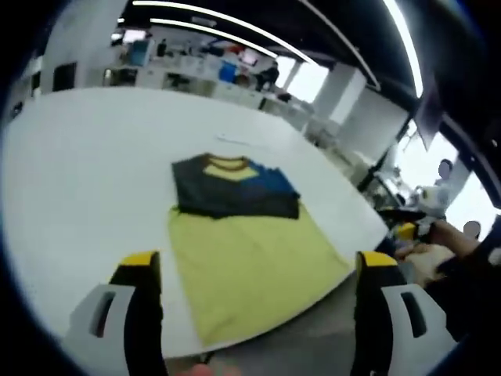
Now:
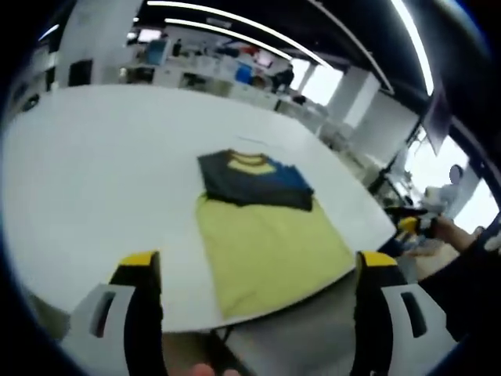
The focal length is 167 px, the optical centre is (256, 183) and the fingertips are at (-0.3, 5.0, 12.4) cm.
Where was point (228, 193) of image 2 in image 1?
[203, 205]
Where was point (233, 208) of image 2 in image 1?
[209, 222]
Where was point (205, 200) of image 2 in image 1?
[177, 214]
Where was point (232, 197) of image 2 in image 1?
[207, 208]
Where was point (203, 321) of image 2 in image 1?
[182, 348]
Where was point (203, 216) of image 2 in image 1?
[175, 232]
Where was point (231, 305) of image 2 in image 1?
[210, 330]
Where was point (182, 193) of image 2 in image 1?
[153, 205]
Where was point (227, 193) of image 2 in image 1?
[202, 204]
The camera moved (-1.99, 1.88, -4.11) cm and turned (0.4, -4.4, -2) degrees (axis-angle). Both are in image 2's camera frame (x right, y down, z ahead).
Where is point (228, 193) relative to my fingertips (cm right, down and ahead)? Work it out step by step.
Match in image 1: (203, 205)
Lens distortion: too large to triangulate
Depth by eye ≈ 36.8 cm
Right of the camera ≈ -6.3 cm
Down from the camera ≈ 2.3 cm
From the fingertips = (right, down, depth) - fingertips = (-6.3, 2.3, 36.8) - (-0.3, 5.0, 12.4) = (-6.0, -2.7, 24.4) cm
Between the fingers? no
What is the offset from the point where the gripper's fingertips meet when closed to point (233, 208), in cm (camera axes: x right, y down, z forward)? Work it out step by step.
Match in image 1: (209, 222)
Lens distortion: too large to triangulate
Depth by eye ≈ 35.5 cm
Right of the camera = (x - centre x) * depth / focal length = (233 - 256) * 35.5 / 167 = -4.9 cm
Down from the camera = (y - centre y) * depth / focal length = (208 - 183) * 35.5 / 167 = 5.3 cm
From the fingertips = (right, down, depth) - fingertips = (-4.9, 5.3, 35.5) - (-0.3, 5.0, 12.4) = (-4.6, 0.3, 23.1) cm
Between the fingers? no
